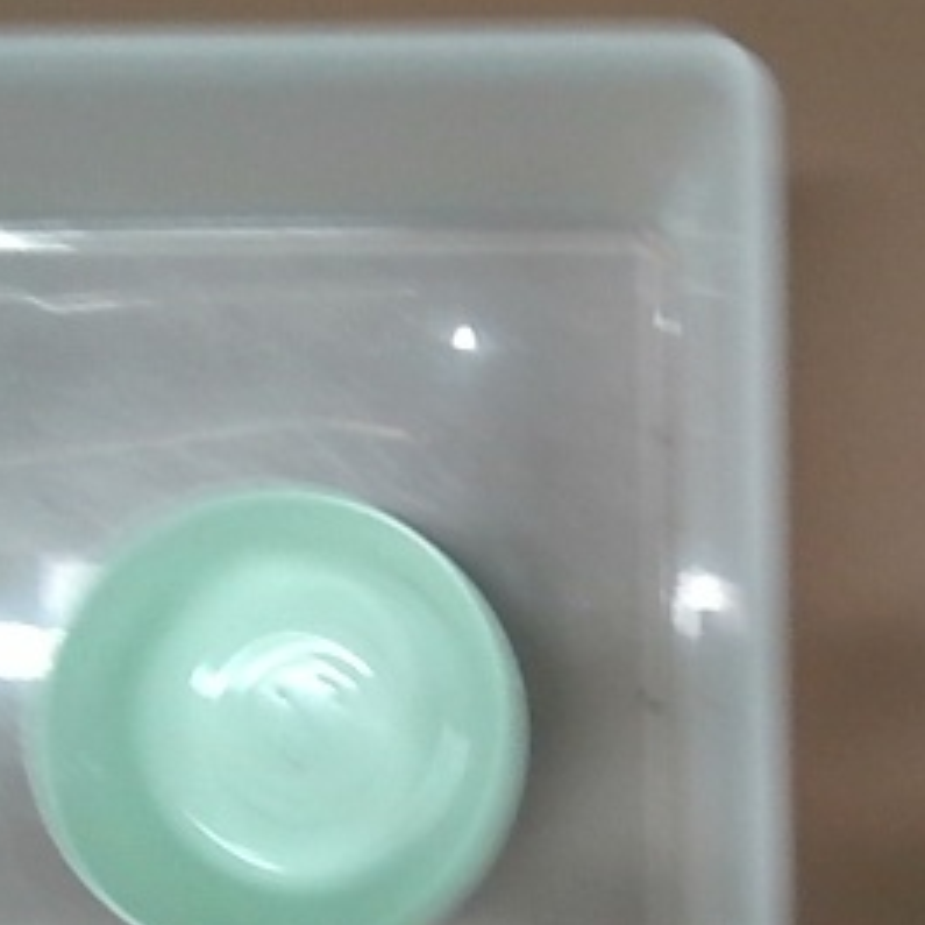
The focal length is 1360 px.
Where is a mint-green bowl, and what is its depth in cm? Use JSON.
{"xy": [280, 706], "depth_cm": 37.7}
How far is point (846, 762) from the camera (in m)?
0.39
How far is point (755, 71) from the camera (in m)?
0.28
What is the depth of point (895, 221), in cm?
38.7
